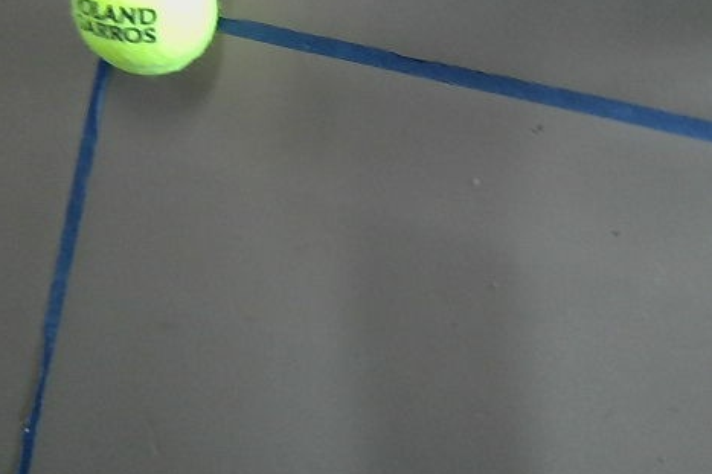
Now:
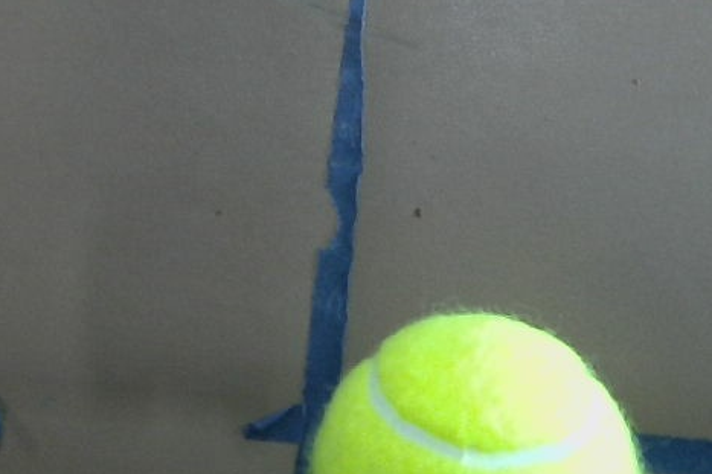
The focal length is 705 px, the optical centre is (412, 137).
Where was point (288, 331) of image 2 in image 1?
out of view
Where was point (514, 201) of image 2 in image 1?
out of view
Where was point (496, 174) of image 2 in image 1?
out of view
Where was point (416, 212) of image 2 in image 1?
out of view
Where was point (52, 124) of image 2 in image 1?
out of view
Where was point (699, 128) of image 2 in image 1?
out of view
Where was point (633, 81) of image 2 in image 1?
out of view
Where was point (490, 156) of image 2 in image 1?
out of view
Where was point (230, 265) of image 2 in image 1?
out of view
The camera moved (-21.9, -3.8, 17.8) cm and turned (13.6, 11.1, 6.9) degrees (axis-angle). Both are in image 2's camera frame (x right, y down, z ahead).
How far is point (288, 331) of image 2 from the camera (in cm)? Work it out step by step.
Same point in image 1: out of view, so can't triangulate
Estimated depth ≈ 19.3 cm
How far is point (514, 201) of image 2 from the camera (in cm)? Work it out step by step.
Same point in image 1: out of view, so can't triangulate
Estimated depth ≈ 20.1 cm
